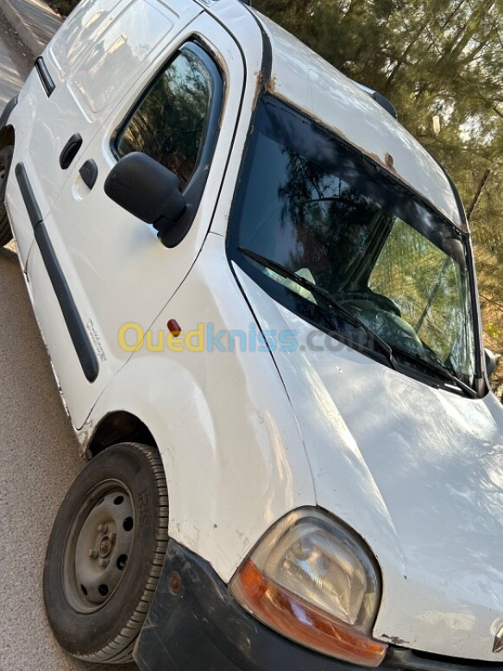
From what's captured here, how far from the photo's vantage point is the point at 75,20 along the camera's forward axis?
16.6 ft

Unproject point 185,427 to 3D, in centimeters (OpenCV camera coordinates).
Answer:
(-20, 28, 230)

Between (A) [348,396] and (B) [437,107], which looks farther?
(B) [437,107]

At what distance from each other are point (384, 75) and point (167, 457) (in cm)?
721

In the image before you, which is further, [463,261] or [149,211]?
[463,261]

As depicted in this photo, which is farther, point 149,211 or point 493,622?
point 149,211

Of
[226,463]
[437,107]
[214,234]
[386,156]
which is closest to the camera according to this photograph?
[226,463]

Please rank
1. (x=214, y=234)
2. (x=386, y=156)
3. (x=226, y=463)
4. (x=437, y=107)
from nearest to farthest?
(x=226, y=463) → (x=214, y=234) → (x=386, y=156) → (x=437, y=107)

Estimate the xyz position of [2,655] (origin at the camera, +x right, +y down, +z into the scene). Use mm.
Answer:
(-793, 1017, 2396)

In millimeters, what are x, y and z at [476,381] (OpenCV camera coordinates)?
(972, 198, 3273)

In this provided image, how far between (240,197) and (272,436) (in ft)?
3.37

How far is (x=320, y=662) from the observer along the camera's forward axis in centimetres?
195

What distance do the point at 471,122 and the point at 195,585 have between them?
628cm

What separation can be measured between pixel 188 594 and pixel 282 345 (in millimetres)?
792

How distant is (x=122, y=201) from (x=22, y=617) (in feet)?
4.84

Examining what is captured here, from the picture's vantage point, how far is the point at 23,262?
4.10m

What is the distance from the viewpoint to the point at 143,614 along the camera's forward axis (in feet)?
7.32

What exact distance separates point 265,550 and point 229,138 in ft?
5.25

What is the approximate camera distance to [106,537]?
8.40 ft

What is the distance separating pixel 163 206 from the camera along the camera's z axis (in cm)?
269

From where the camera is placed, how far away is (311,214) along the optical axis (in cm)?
295

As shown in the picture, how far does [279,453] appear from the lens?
206 centimetres

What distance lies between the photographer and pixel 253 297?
250 centimetres
